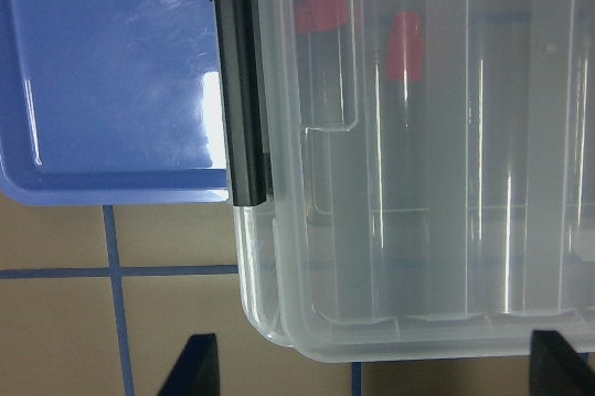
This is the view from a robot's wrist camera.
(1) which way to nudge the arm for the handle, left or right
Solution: left
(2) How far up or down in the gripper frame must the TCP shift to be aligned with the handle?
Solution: 10.6 centimeters up
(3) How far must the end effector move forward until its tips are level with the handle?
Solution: 13.9 centimeters
